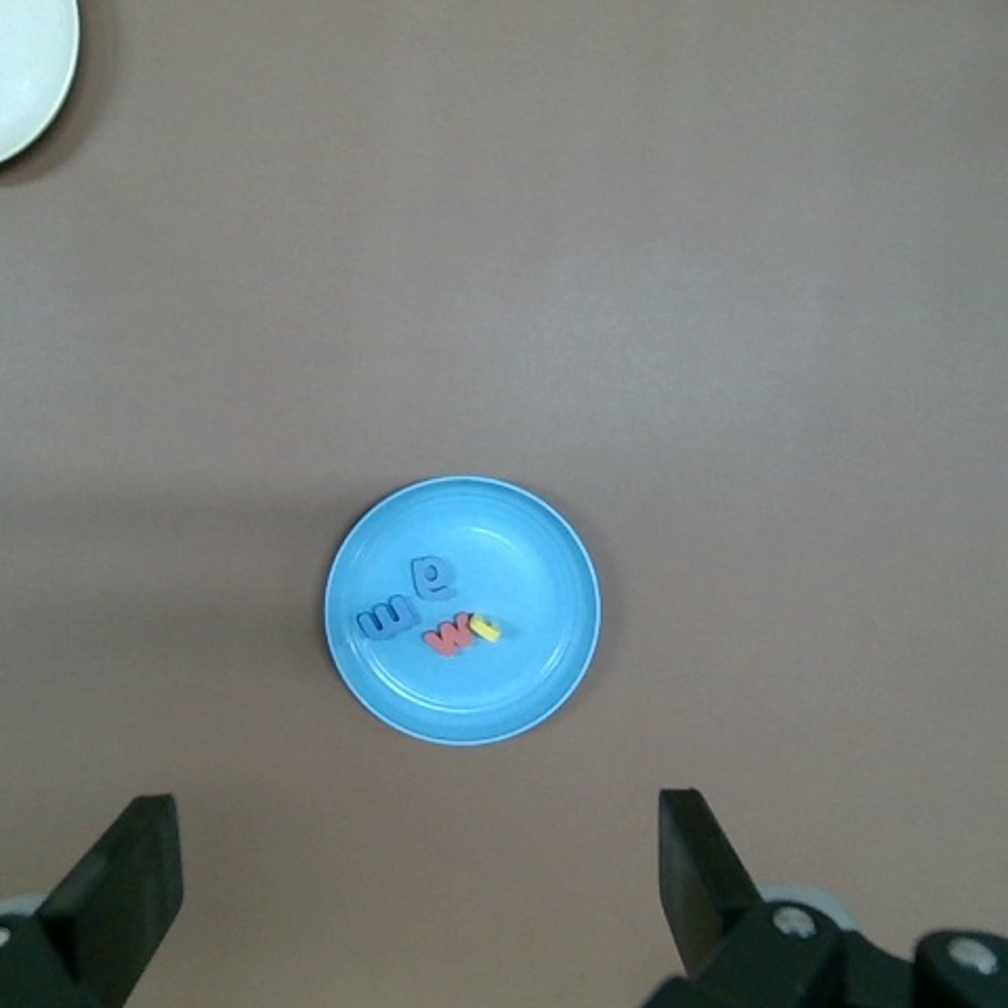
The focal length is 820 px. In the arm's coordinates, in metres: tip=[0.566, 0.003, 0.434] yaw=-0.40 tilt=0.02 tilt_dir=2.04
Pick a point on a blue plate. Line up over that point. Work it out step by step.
Blue plate: at (534, 570)
Where the gripper would land: (466, 529)
Error right in the image ≈ 0.050 m
Error up in the image ≈ -0.031 m
Image right, in the arm's axes = (cos(yaw), sin(yaw)) = (cos(-0.40), sin(-0.40)) = (0.921, -0.389)
Image up, in the arm's axes = (-sin(yaw), cos(yaw)) = (0.389, 0.921)
Move = error right × image right + error up × image up = 0.050 × (0.921, -0.389) + (-0.031) × (0.389, 0.921) = (0.034, -0.048) m
New position = tip + move = (0.566, 0.003) + (0.034, -0.048) = (0.600, -0.045) m
Distance to move = √(0.034² + (-0.048)²) = 0.059 m
Lined up before the move (within 0.02 m)? 0.059 ≥ 0.02, so no
